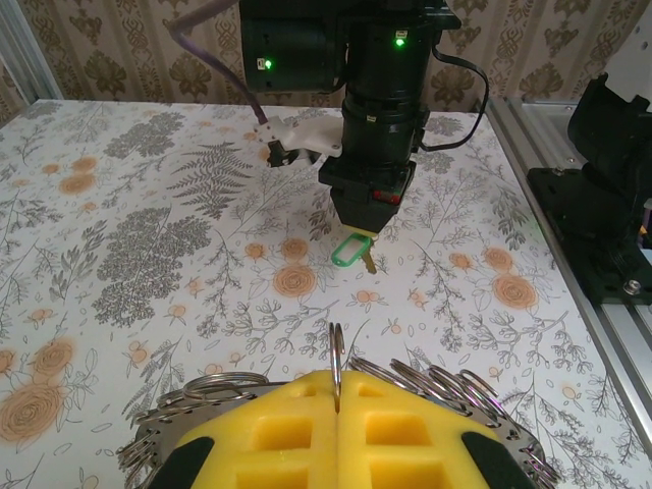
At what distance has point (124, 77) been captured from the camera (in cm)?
65.3

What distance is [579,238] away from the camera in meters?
0.40

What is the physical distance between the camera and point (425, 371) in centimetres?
30.6

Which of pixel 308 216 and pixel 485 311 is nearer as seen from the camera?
pixel 485 311

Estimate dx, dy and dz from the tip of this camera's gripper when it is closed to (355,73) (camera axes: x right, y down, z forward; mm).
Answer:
(15, -148, 169)

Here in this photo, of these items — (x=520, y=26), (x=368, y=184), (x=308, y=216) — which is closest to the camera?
(x=368, y=184)

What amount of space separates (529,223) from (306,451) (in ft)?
1.42

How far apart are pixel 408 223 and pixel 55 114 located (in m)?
0.55

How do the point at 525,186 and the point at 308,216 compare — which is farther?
the point at 525,186

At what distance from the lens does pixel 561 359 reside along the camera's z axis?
0.32 meters

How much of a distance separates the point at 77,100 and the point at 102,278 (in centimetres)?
48.4

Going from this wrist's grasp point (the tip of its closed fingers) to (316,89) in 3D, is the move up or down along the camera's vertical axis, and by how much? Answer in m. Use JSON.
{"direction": "up", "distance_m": 0.138}

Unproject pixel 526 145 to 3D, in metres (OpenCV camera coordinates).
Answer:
(0.270, -0.137, 0.540)

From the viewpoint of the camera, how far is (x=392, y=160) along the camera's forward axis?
301 mm

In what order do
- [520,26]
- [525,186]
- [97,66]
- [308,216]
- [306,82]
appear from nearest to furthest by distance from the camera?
1. [306,82]
2. [308,216]
3. [525,186]
4. [520,26]
5. [97,66]

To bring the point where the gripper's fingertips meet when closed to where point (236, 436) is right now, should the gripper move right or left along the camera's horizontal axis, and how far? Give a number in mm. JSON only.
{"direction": "left", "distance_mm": 17}

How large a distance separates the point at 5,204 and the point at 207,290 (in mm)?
281

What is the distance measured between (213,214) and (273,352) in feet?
0.61

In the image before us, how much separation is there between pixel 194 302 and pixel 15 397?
0.14 metres

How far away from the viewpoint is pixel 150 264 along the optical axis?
38.1 centimetres

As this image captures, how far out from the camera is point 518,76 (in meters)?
0.62

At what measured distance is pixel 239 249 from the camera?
397 millimetres

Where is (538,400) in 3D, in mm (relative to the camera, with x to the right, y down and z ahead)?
(154, 115, 290)

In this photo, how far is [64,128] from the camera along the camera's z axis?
56.0cm

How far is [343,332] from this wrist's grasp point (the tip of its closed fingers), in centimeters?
24.1

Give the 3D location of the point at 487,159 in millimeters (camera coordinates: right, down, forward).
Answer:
(206, -112, 516)

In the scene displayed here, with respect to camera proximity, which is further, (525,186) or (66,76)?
(66,76)
